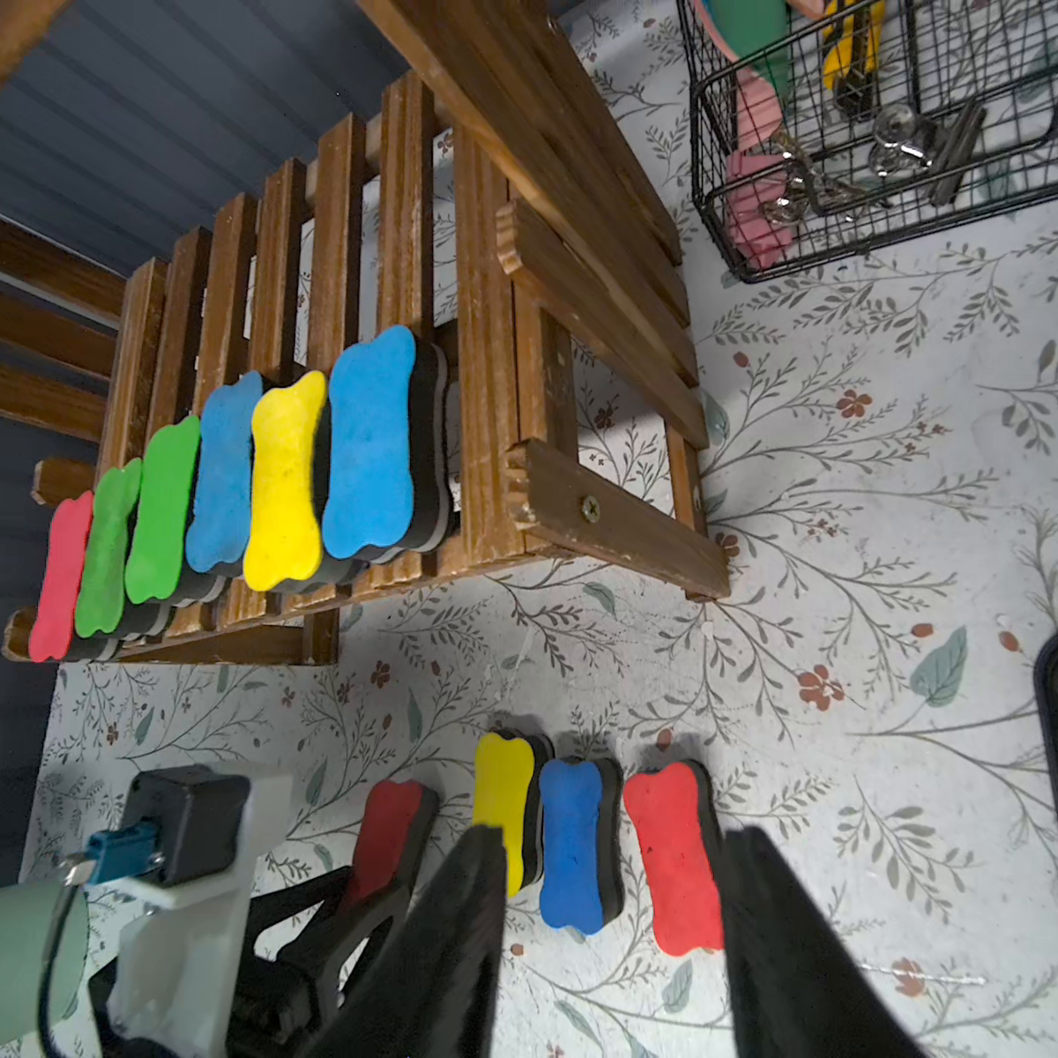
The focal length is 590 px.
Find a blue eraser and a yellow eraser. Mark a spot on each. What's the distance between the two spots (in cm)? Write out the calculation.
Blue eraser: pixel (577, 784), depth ≈ 29.5 cm
Yellow eraser: pixel (283, 553), depth ≈ 20.1 cm
Difference across the image ≈ 14.6 cm
Depth difference = 29.5 - 20.1 = 9.4 cm
Distance = √(difference across the image² + depth difference²) = √(14.6² + 9.4²) = 17.4 cm
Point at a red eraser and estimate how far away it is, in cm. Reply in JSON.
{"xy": [671, 806], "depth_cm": 27.2}
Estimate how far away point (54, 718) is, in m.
0.59
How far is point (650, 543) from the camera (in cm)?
22.3
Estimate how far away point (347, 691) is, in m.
0.42
